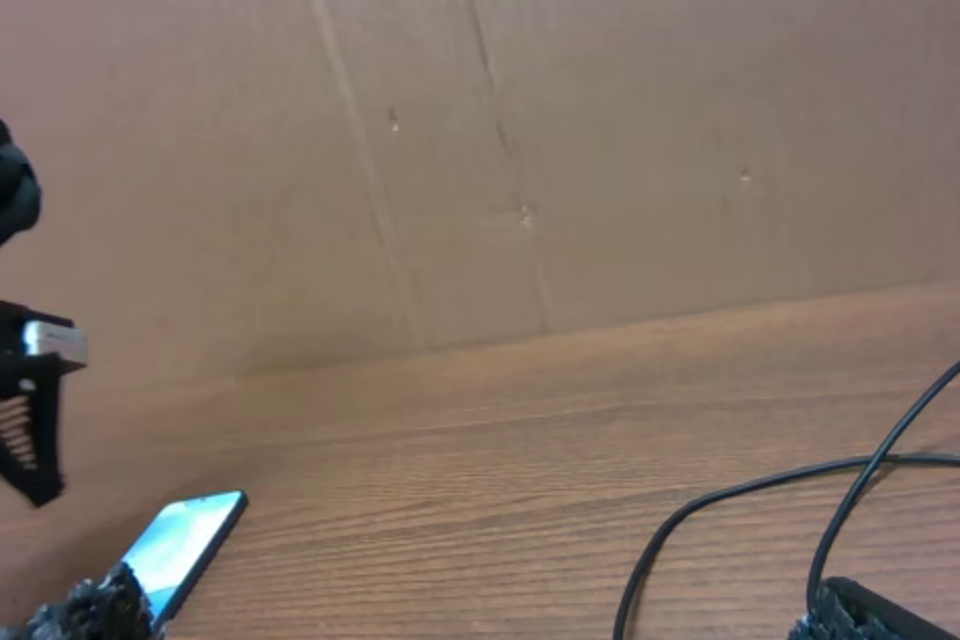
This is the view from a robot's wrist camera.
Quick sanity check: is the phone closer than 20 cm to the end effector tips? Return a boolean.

false

